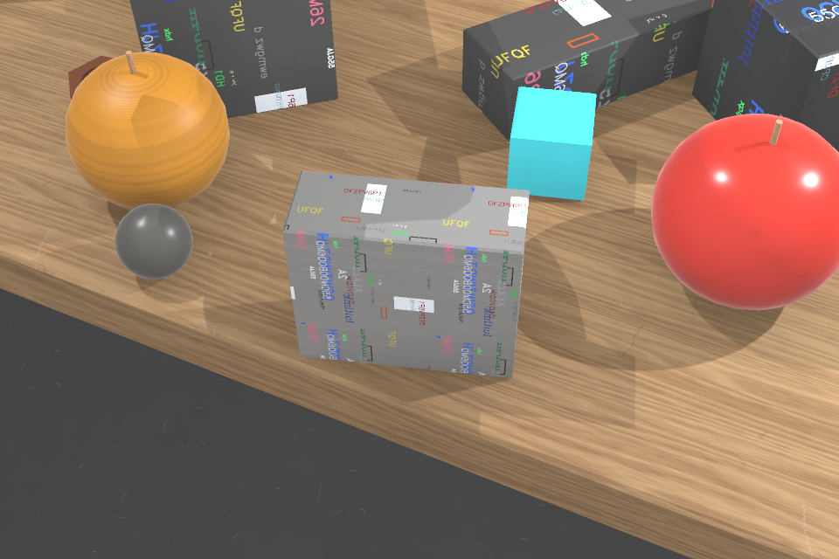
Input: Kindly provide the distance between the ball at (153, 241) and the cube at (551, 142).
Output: 6.7 inches
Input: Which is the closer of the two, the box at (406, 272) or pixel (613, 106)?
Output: the box at (406, 272)
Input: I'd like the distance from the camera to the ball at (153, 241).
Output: 17.4 inches
